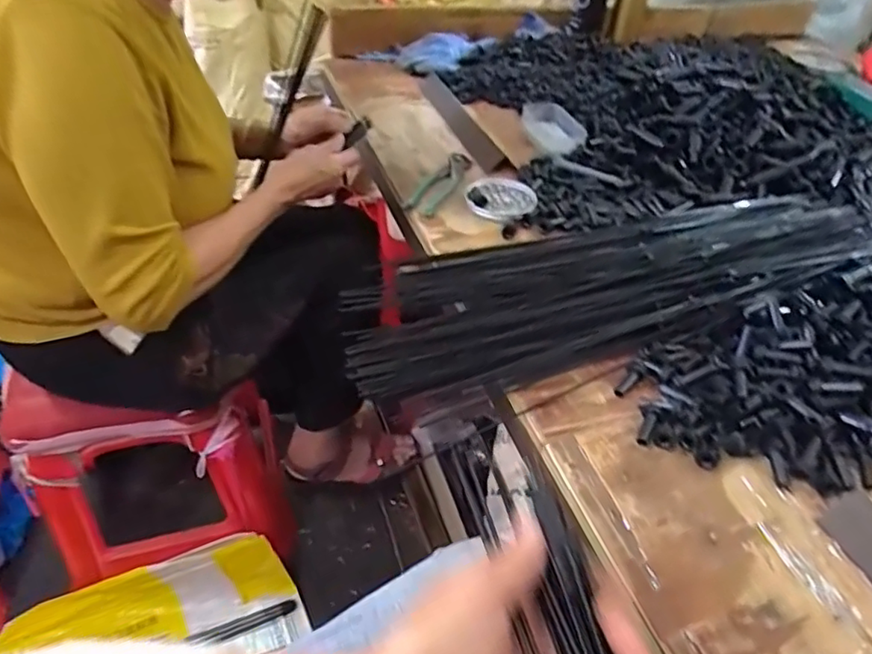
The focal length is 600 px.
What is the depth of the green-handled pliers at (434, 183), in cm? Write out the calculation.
Edges: (463, 154), (410, 212)
Real span parallel to the image plane ≈ 10.4 cm
Span in pixels = √((463 - 410)² + (212 - 154)²) = 79 px
Distance from the camera = focal length × real span / span in pixels = 600 × 10.4 / 79 = 79.0 cm
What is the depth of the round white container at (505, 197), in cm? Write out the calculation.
Edges: (465, 190), (535, 208)
Real span parallel to the image plane ≈ 9.4 cm
Span in pixels = √((535 - 465)² + (208 - 190)²) = 72 px
Distance from the camera = focal length × real span / span in pixels = 600 × 9.4 / 72 = 78.3 cm
